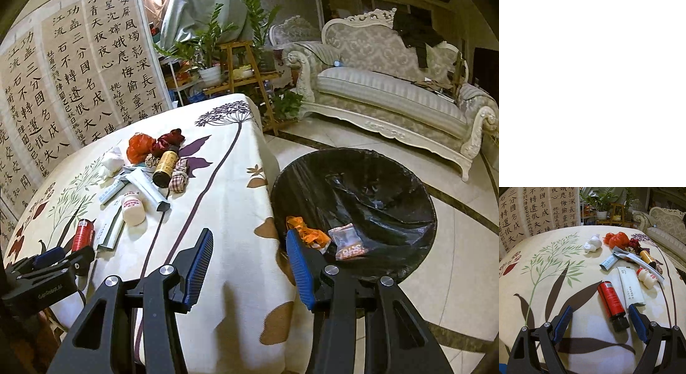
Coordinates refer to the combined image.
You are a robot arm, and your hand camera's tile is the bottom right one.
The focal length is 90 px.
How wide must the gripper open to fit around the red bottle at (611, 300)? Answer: Approx. 0.9 inches.
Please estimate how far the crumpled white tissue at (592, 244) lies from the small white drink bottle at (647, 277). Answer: Approx. 5.7 inches.
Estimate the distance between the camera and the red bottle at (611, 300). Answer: Approx. 4.4 inches.
